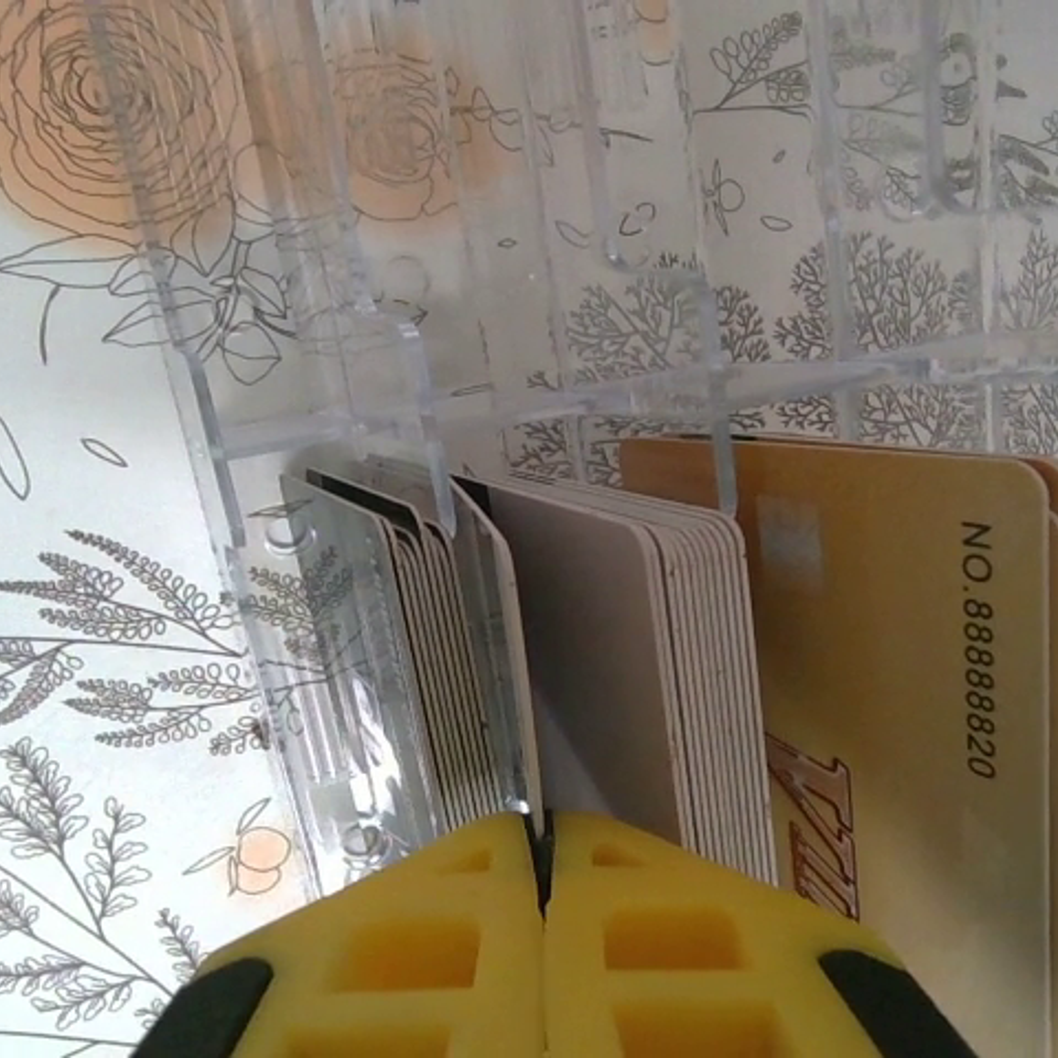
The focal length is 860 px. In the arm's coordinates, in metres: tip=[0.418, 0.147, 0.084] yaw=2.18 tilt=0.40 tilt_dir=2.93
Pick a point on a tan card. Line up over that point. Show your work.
Tan card: pixel (900, 563)
Spot straight below the gripper: (510, 803)
Offset right in the picture ~ 0.034 m
Offset up in the picture ~ 0.033 m
Picture right, in the arm's axes = (cos(yaw), sin(yaw)) = (cos(2.18), sin(2.18)) = (-0.572, 0.820)
Picture up, in the arm's axes = (-sin(yaw), cos(yaw)) = (-0.820, -0.572)
Move = offset right * picture right + offset up * picture up = 0.034 * (-0.572, 0.820) + 0.033 * (-0.820, -0.572) = (-0.047, 0.009) m
Goal = tip + move = (0.418, 0.147) + (-0.047, 0.009) = (0.371, 0.156) m
Length of the move = sqrt((-0.047)**2 + 0.009**2) = 0.048 m
Lined up already (within 0.02 m)? 0.048 >= 0.02, so no
